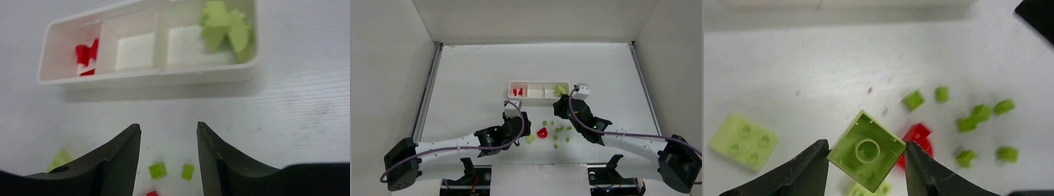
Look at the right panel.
> Jaw opening for the flat green plate at (744, 140)?
The flat green plate at (744, 140) is roughly 34 mm across.
> Estimate depth: the table at (799, 67).
Along the camera's viewing axis, the table at (799, 67) is 256 mm out.
> How far away from the viewer does the flat green plate at (744, 140) sit?
Seen from the camera, the flat green plate at (744, 140) lies at a depth of 215 mm.
